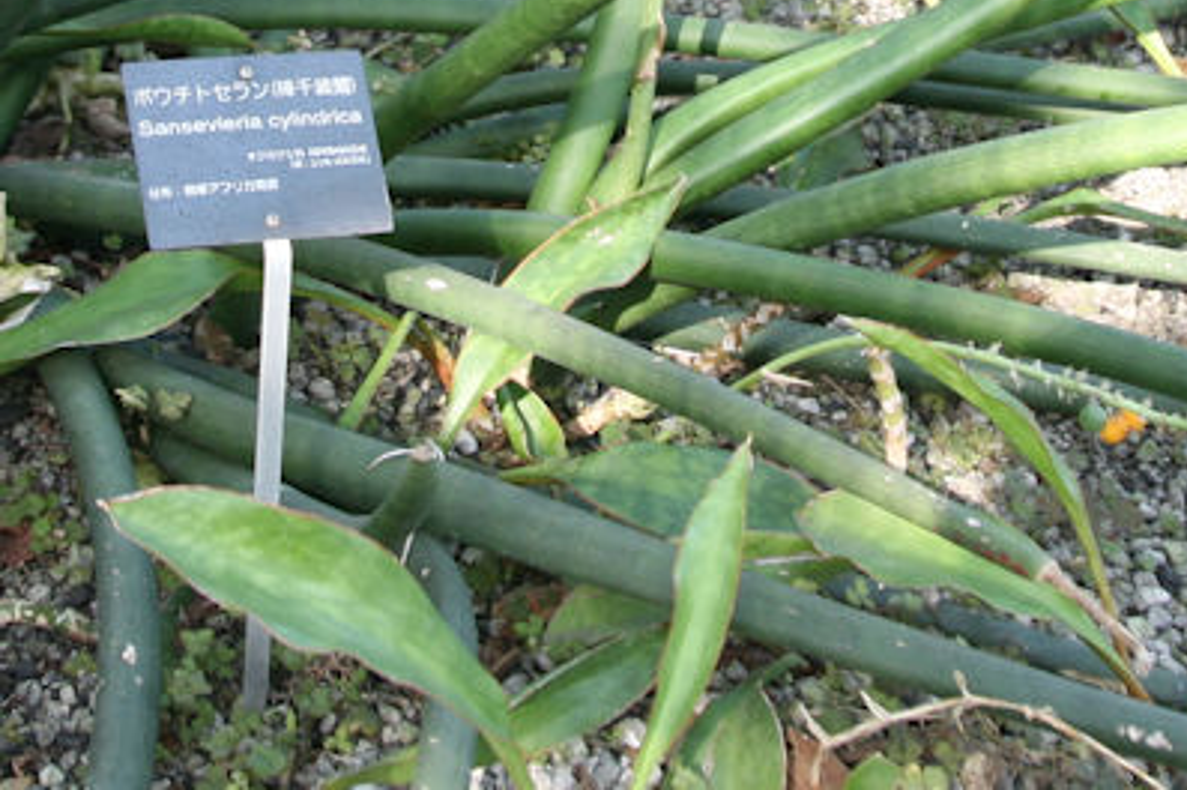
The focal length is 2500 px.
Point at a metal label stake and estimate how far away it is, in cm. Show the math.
Pixel: (270, 432)
Edges: (252, 707), (282, 240)
Span in pixels = sqrt((282 - 252)^2 + (707 - 240)^2) = 468 px
True span: about 19.6 cm
Distance = focal length * true span / span in pixels = 2500 * 19.6 / 468 = 104.7 cm
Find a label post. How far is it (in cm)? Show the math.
Pixel: (258, 196)
Edges: (252, 58), (264, 698)
Span in pixels = sqrt((264 - 252)^2 + (698 - 58)^2) = 640 px
True span: about 27.3 cm
Distance = focal length * true span / span in pixels = 2500 * 27.3 / 640 = 106.6 cm
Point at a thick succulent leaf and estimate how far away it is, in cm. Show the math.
Pixel: (934, 564)
Edges: (805, 510), (1113, 650)
Span in pixels = sqrt((1113 - 805)^2 + (650 - 510)^2) = 338 px
True span: about 14.1 cm
Distance = focal length * true span / span in pixels = 2500 * 14.1 / 338 = 104.3 cm
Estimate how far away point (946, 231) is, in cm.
132.1
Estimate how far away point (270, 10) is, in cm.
135.0
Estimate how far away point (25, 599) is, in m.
1.150
